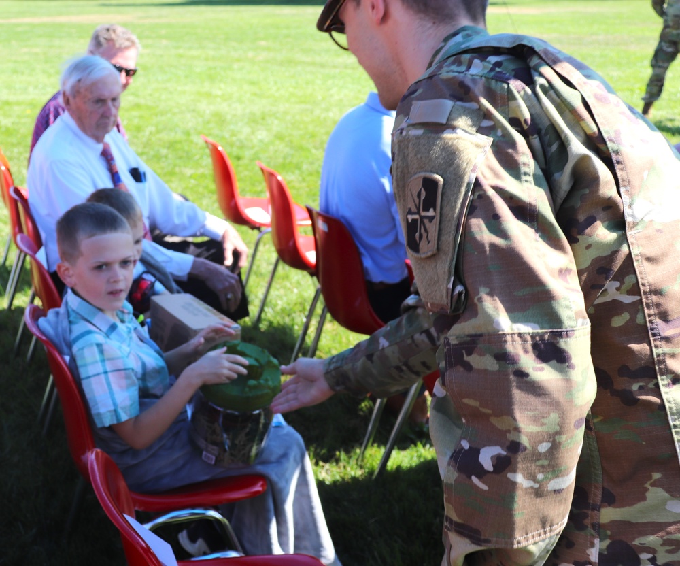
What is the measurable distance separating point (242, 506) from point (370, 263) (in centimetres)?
137

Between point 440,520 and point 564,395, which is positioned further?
point 440,520

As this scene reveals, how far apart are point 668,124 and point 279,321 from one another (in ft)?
26.3

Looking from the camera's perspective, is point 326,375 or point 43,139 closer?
point 326,375

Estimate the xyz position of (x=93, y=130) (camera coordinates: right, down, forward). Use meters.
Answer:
(-1.29, -0.80, 3.93)

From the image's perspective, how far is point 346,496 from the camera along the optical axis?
3.16 metres

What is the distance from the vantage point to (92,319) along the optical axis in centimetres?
230

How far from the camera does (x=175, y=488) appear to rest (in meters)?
2.29

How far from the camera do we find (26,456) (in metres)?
3.33

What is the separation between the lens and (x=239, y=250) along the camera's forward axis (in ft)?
14.4

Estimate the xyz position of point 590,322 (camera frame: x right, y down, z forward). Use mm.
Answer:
(388, 62, 1157)

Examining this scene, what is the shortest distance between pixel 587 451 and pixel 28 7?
148 feet

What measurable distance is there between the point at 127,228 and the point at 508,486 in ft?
6.08

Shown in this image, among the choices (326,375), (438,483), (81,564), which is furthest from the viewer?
(438,483)

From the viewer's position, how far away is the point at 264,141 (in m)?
10.5

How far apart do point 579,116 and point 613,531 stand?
2.17 ft

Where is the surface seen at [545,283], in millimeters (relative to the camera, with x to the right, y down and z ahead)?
(277, 0, 1011)

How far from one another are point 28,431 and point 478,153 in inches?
122

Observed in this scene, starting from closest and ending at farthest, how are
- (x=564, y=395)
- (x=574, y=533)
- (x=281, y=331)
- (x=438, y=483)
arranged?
1. (x=564, y=395)
2. (x=574, y=533)
3. (x=438, y=483)
4. (x=281, y=331)

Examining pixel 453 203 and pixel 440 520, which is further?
pixel 440 520

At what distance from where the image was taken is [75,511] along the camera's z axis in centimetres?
270

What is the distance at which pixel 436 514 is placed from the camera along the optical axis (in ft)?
9.90

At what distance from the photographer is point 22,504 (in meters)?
3.00
